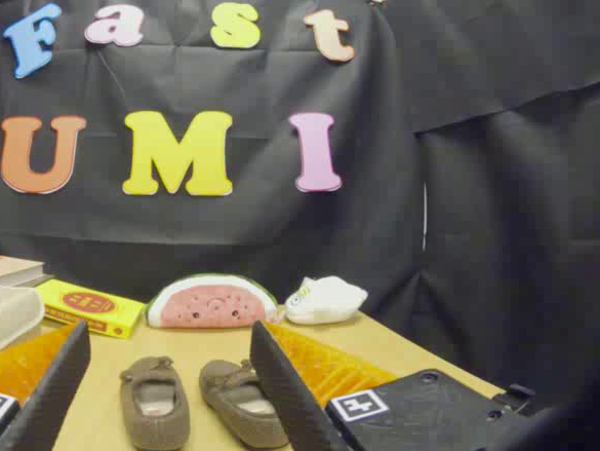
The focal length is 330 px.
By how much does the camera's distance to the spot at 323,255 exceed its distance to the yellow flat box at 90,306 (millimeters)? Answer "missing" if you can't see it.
About 518 mm.

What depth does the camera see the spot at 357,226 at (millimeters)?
Estimated at 1135 mm.

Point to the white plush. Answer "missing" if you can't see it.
324,299

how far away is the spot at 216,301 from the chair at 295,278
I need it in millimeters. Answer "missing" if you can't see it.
missing

